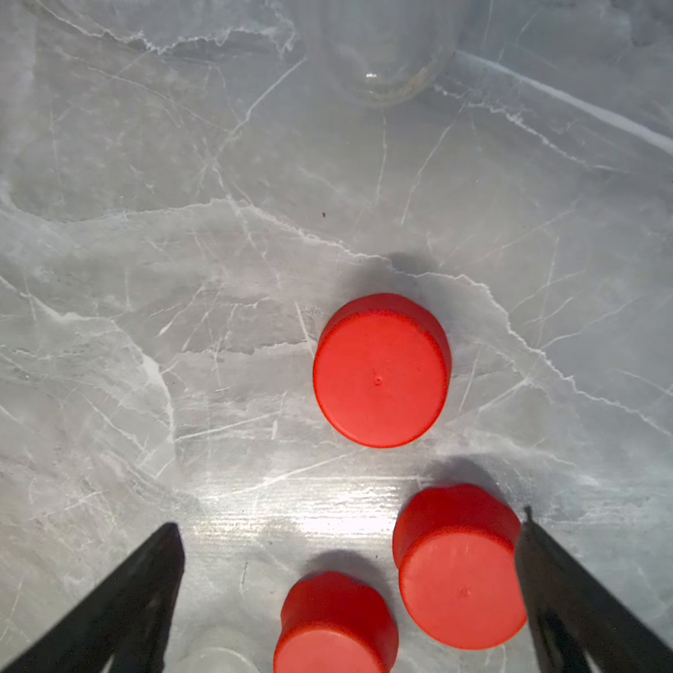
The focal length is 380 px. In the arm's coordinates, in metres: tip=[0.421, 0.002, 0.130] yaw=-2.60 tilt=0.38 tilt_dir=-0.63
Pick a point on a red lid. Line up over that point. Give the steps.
Red lid: pixel (381, 370)
Spot straight below the gripper: (379, 418)
Offset right in the picture ≈ 0.000 m
Offset up in the picture ≈ 0.022 m
Picture right, in the arm's axes = (cos(yaw), sin(yaw)) = (cos(-2.60), sin(-2.60)) = (-0.857, -0.516)
Picture up, in the arm's axes = (-sin(yaw), cos(yaw)) = (0.516, -0.857)
Move = offset right · picture right + offset up · picture up = 0.000 · (-0.857, -0.516) + 0.022 · (0.516, -0.857) = (0.011, -0.019) m
Target = tip + move = (0.421, 0.002) + (0.011, -0.019) = (0.432, -0.017) m
Distance to move = √(0.011² + (-0.019)²) = 0.022 m
Already lined up (within 0.02 m)? 0.022 ≥ 0.02, so no
